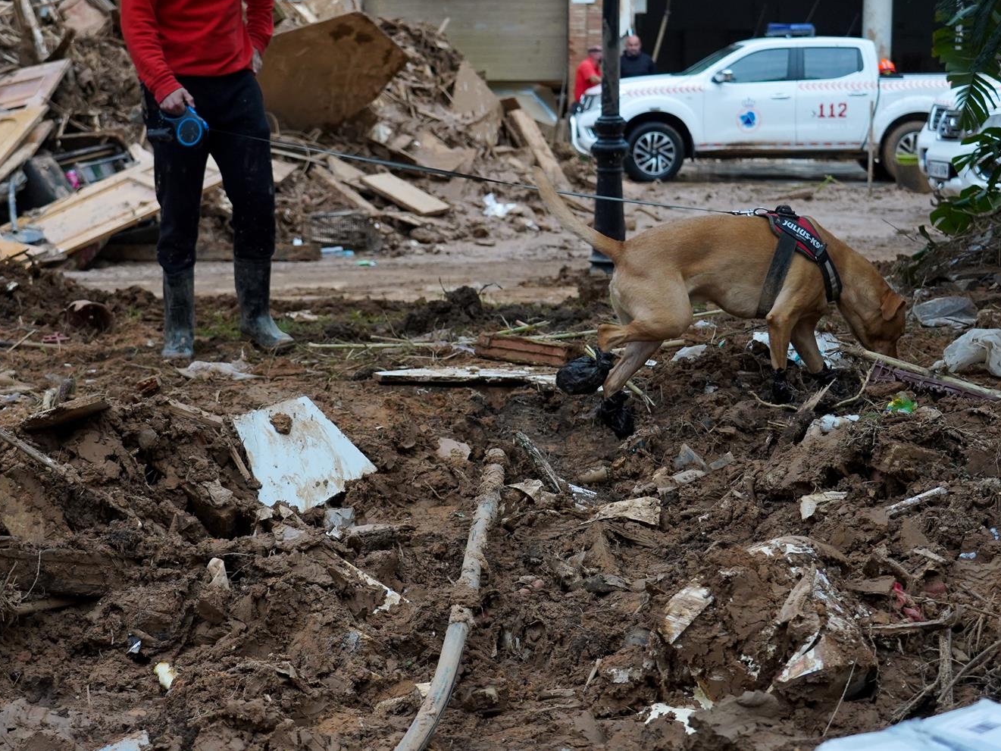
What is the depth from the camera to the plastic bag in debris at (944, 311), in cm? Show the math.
Opposite edges: (912, 311), (977, 311)
Physical span across the view ≈ 36.3 cm
Span in pixels = 977 - 912 = 65 px
Focal length ≈ 1400 px
Depth = focal length · physical span / span in pixels = 1400 · 36.3 / 65 = 781.8 cm
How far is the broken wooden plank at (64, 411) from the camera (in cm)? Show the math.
Opposite edges: (21, 430), (106, 397)
Physical span across the view ≈ 32.8 cm
Span in pixels = √((106 - 21)² + (430 - 397)²) = 91 px
Depth = focal length · physical span / span in pixels = 1400 · 32.8 / 91 = 504.6 cm
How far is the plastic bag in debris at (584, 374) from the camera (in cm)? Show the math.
Opposite edges: (556, 386), (613, 357)
Physical span across the view ≈ 30.3 cm
Span in pixels = √((613 - 556)² + (386 - 357)²) = 64 px
Depth = focal length · physical span / span in pixels = 1400 · 30.3 / 64 = 662.8 cm
